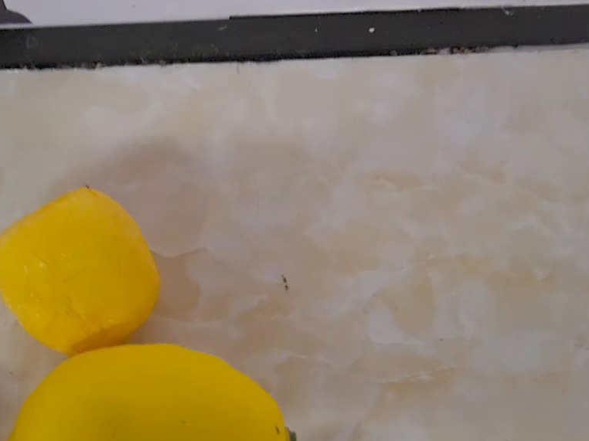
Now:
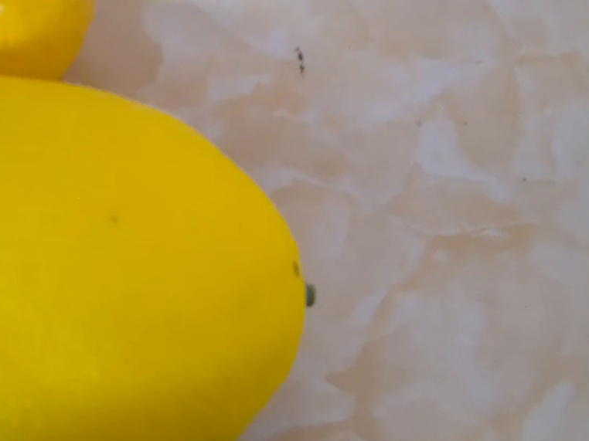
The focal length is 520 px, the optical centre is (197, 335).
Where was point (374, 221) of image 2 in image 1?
[343, 377]
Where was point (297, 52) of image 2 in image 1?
[283, 277]
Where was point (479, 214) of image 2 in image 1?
[413, 365]
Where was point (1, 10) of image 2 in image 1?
[118, 308]
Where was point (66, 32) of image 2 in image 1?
[147, 302]
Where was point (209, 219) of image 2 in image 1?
[229, 413]
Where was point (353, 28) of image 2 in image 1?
[317, 259]
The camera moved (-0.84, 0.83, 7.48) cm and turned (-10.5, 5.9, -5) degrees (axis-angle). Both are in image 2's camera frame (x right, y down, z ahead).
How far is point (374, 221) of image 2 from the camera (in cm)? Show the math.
Same point in image 1: (343, 377)
Lens distortion: small, but non-square pixels can throw off triangulation
Depth by eye ≈ 12.7 cm
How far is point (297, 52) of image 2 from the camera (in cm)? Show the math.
Same point in image 1: (283, 277)
Lens distortion: small, but non-square pixels can throw off triangulation
Depth by eye ≈ 12.8 cm
